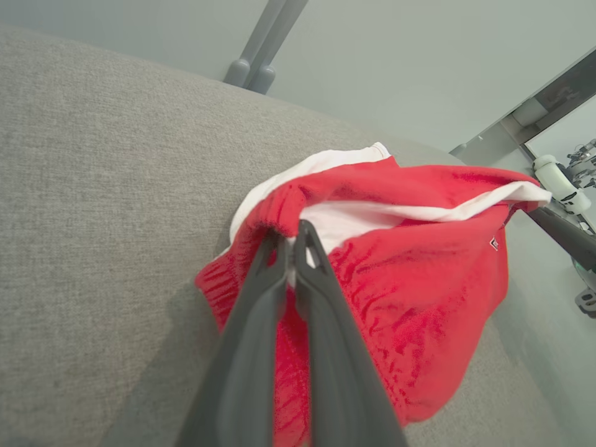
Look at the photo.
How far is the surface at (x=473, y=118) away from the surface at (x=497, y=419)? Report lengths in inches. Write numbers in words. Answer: Forty-three inches.
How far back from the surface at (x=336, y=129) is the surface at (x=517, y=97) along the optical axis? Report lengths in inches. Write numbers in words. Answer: Twenty-seven inches.
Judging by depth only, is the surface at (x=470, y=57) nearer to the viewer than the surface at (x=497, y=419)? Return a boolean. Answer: False
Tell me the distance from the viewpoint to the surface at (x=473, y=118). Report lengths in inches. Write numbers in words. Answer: Forty-two inches.
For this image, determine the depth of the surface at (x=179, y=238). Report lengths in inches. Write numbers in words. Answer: Six inches.
